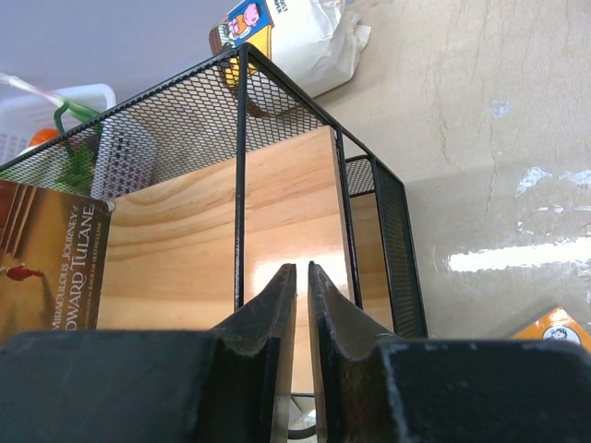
Were the wooden board near [169, 267] exchanged with an item placed at the very middle of the picture, in which direction, left or right, would the wooden board near [169, 267] be carried?
right

Would shoving the wooden board near [169, 267] rightward bring it closer to the middle of the picture?
yes

